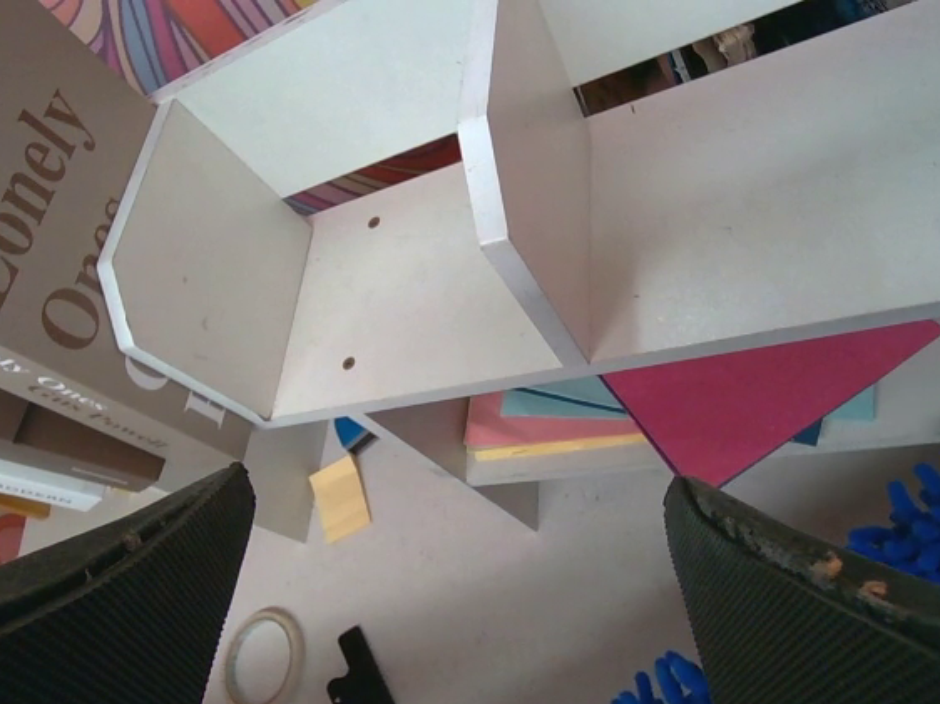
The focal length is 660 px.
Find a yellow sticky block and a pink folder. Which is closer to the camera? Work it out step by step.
Yellow sticky block: at (338, 485), depth ~ 64.9 cm
Pink folder: at (713, 413), depth ~ 36.5 cm
Depths: 36.5 < 64.9
Closer: pink folder
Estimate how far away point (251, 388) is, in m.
0.361
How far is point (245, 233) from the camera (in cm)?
37.2
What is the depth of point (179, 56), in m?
0.634
